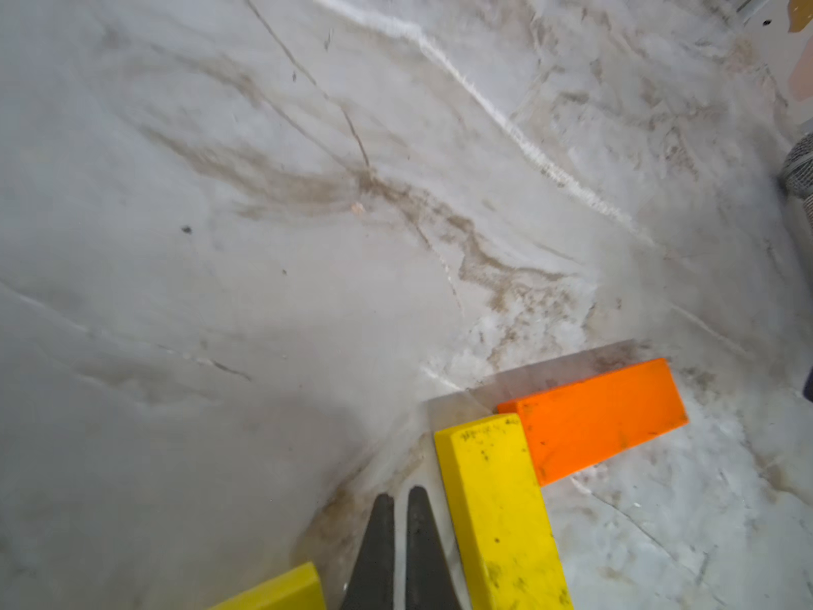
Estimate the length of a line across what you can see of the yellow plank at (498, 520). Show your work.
Actual size ≈ 3.1 cm
Edges: (455, 533), (545, 508)
Size in the image = sqrt((545 - 455)^2 + (533 - 508)^2) = 93 px
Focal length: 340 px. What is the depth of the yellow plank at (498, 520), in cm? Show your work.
Distance = focal length * actual size / size in the image = 340 * 3.1 / 93 = 11.3 cm
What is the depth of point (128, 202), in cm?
11.1
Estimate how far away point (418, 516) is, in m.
0.08
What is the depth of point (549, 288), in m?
0.16
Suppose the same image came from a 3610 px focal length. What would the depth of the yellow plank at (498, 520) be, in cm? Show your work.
Distance = focal length * actual size / size in the image = 3610 * 3.1 / 93 = 120.3 cm
